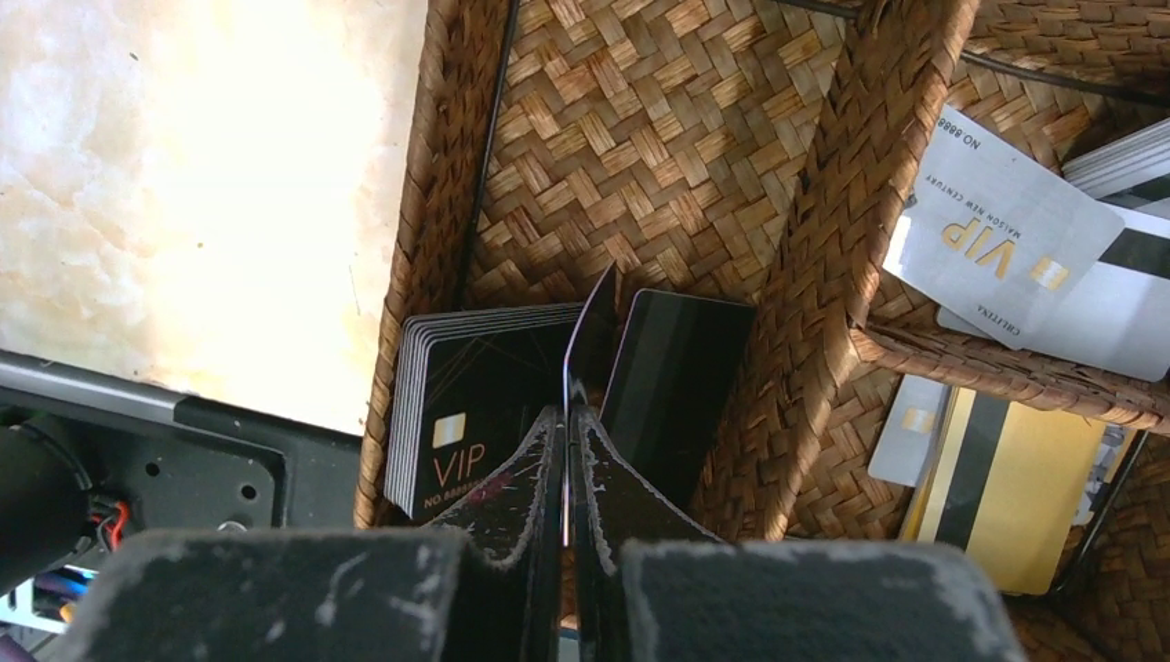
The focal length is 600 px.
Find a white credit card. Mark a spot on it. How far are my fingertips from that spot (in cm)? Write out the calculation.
Where the fingertips would meet: at (569, 417), depth ≈ 14.9 cm
White credit card: at (1000, 237), depth ≈ 20.3 cm
Forward = object depth - fingertip depth = 20.3 - 14.9 = 5.4 cm
Right of the fingertips ≈ 14.7 cm
Down from the fingertips ≈ -5.4 cm
Straight-line distance = √(forward² + right² + down²) = √(5.4² + 14.7² + (-5.4)²) = 16.6 cm
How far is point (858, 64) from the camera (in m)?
0.179
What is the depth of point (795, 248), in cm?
19.2
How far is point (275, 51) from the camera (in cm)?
20.7
